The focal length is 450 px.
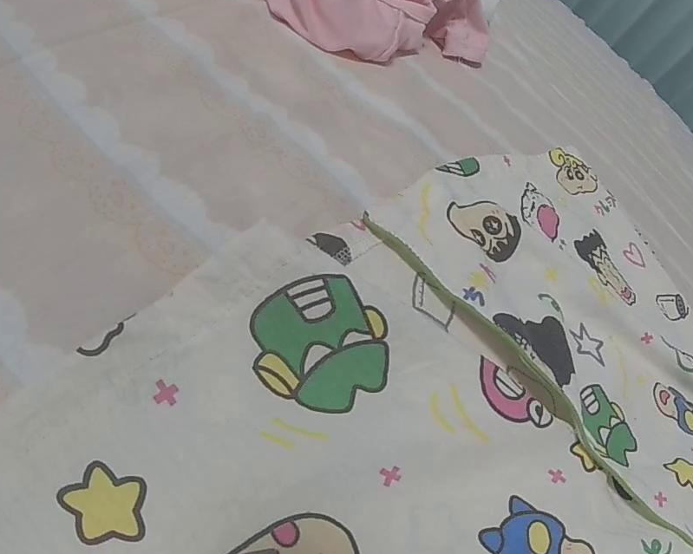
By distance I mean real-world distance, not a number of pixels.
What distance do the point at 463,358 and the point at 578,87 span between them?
541 mm

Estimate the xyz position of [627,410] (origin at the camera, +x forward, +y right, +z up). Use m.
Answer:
(0.205, 0.151, -0.072)

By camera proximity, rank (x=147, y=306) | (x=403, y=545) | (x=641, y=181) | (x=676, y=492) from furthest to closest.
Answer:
(x=641, y=181) → (x=676, y=492) → (x=147, y=306) → (x=403, y=545)

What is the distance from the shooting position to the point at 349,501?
0.129 metres

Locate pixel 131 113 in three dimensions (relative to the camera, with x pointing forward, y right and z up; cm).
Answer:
(20.1, -9.9, 7.3)

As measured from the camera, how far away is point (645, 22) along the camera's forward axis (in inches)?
42.33

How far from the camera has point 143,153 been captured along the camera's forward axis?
0.190m

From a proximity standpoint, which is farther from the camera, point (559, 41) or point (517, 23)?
point (559, 41)

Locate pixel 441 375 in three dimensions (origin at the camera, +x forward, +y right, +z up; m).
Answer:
(0.165, 0.035, -0.037)

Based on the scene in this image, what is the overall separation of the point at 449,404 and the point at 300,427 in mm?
58

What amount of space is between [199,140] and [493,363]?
16.3 cm

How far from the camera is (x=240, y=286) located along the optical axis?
162mm

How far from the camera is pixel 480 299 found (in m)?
0.206

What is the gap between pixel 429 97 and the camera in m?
0.316

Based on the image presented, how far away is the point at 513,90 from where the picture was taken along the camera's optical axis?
404 millimetres

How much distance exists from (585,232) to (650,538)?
210 millimetres

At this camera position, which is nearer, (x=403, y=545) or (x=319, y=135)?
(x=403, y=545)

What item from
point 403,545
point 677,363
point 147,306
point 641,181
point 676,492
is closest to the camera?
point 403,545

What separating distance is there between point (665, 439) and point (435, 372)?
164 millimetres

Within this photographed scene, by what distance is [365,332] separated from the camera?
0.526 feet

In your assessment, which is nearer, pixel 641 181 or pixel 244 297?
pixel 244 297

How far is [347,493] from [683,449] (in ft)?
0.712

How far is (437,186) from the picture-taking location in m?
0.244
